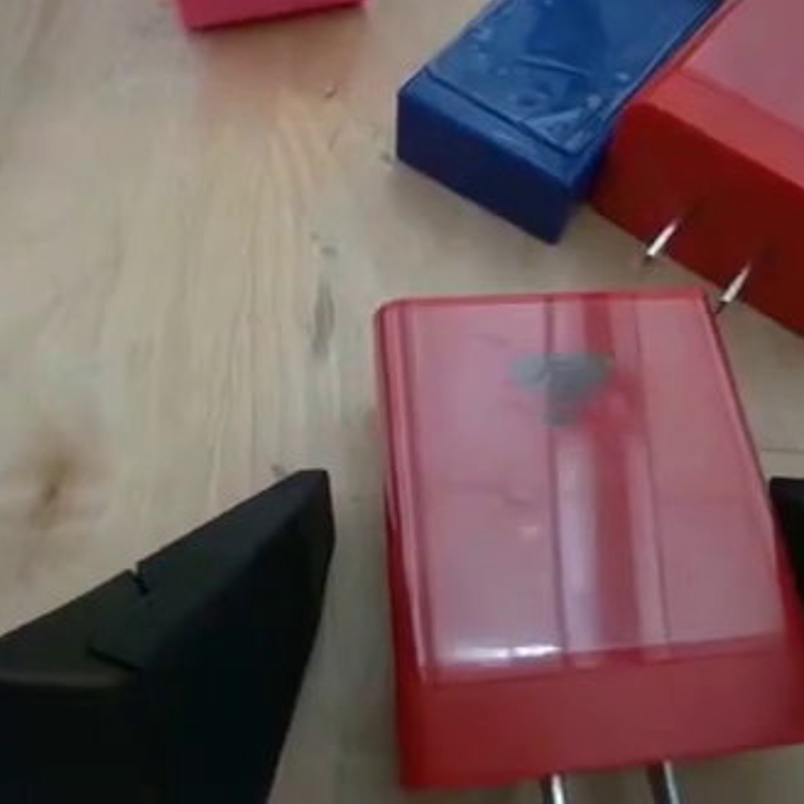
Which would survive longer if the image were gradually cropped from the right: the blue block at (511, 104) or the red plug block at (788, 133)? the blue block
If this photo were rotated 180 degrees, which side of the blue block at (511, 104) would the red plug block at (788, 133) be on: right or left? left
